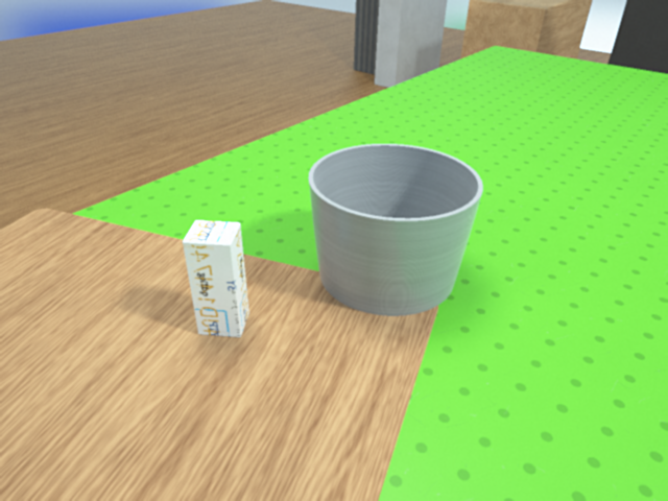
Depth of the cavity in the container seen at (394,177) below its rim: 7.8 cm
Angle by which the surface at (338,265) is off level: 84°
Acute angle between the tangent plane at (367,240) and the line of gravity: 5°
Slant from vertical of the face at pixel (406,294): 6°
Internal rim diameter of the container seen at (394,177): 11.6 cm
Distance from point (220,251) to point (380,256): 10.1 cm
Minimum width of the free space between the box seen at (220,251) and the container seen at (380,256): 5.4 cm
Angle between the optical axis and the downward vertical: 56°
